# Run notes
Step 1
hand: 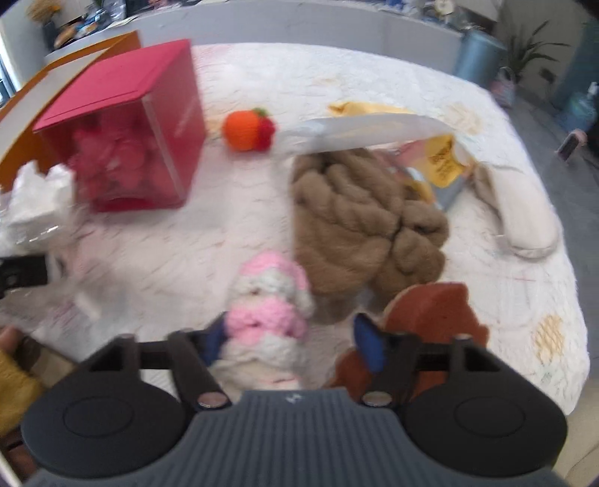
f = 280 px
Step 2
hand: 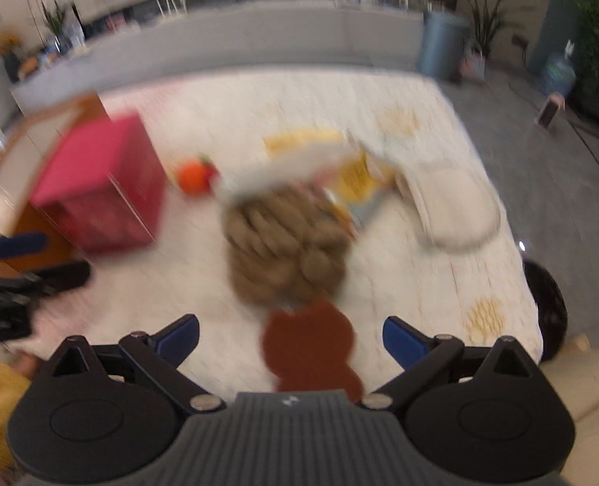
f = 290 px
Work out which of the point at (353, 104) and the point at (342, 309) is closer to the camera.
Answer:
The point at (342, 309).
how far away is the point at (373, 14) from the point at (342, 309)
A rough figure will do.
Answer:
Roughly 163 cm.
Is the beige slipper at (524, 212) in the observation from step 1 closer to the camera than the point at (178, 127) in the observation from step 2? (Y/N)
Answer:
Y.
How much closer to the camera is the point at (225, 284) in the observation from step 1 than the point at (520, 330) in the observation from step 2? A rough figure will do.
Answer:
4 cm.
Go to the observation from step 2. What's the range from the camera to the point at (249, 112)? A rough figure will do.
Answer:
Roughly 47 cm.
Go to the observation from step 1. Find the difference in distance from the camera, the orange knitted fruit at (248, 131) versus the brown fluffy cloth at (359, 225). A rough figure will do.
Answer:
Roughly 7 cm.
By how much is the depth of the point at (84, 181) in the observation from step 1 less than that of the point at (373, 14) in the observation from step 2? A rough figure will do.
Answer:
99 cm.
